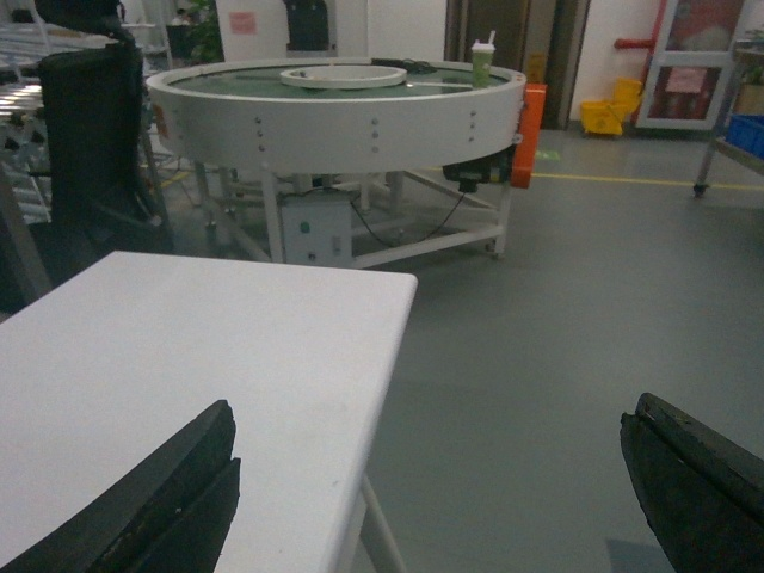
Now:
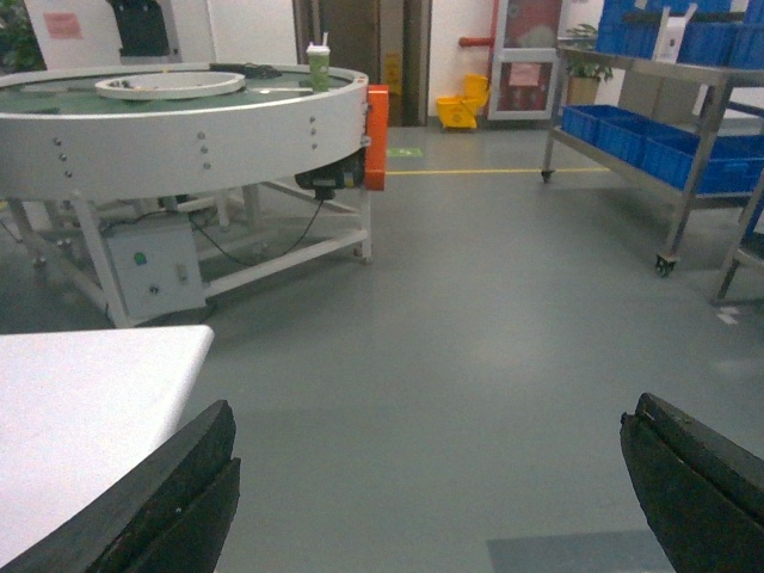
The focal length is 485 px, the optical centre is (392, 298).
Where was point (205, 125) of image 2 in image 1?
[379, 113]
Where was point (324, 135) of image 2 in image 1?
[481, 129]
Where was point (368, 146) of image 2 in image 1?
[518, 143]
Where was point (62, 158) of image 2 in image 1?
[259, 134]
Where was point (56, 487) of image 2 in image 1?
[323, 372]
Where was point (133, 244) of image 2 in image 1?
[301, 214]
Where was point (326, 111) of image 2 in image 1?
[486, 106]
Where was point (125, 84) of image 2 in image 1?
[302, 74]
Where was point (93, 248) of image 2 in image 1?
[270, 214]
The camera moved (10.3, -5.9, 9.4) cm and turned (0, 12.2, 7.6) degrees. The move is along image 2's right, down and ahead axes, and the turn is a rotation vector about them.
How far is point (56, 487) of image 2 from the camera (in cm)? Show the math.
In image 1: (323, 372)
Lens distortion: small
Without the rotation = (323, 372) rotated by (0, -12.2, -7.6) degrees = (224, 392)
Parallax in x = 224 - 56 = 168 px
Pixels from centre = 224 - 392 = -168 px
Depth = (focal length × move right - pixels from centre × move ahead) / parallax = (485 × 10.3 - (-168) × 9.4) / 168 = (4995.5 - (-1579.2)) / 168 = 6574.7 / 168 = 39.1 cm
